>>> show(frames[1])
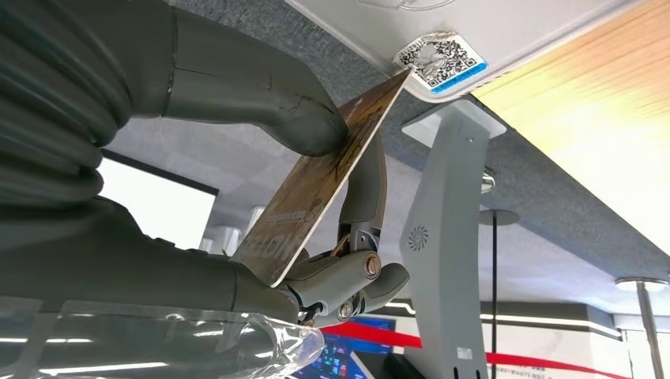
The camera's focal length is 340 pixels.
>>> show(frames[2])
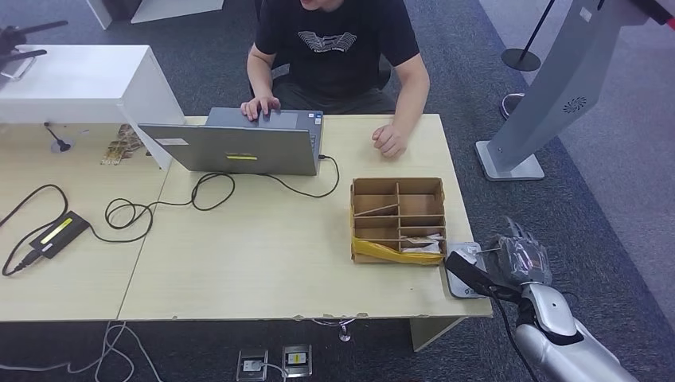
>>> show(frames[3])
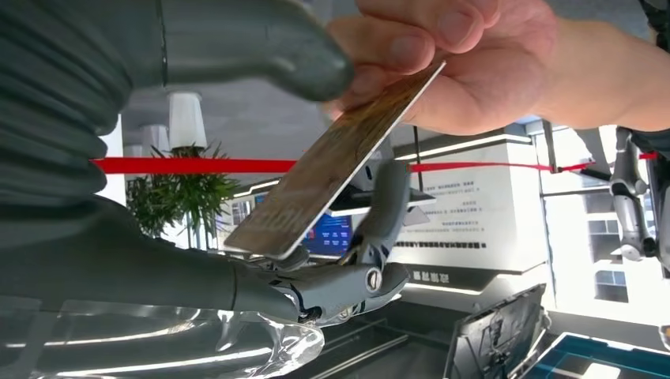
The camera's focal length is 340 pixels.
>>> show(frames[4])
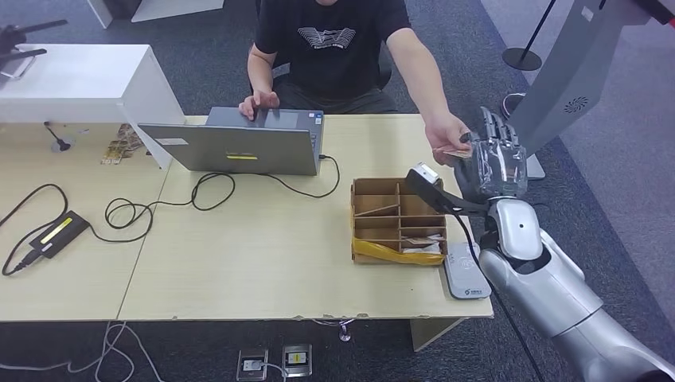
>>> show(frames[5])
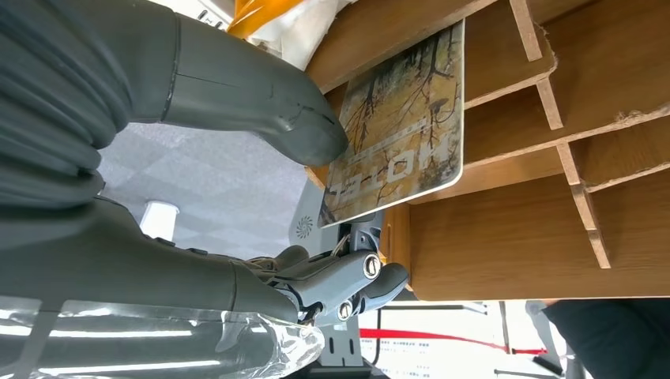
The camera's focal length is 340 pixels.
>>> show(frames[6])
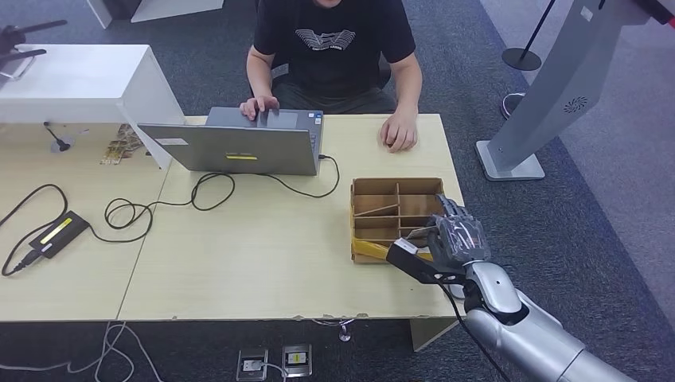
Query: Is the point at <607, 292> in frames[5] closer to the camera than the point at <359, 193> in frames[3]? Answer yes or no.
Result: Yes
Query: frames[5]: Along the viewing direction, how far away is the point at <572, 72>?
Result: 0.4 feet
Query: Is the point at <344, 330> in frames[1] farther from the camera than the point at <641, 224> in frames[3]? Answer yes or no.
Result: No
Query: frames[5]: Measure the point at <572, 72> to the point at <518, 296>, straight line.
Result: 0.4 feet
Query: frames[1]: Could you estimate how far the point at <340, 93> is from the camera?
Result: 4.5 feet
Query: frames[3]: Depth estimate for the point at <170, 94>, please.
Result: 9.1 feet
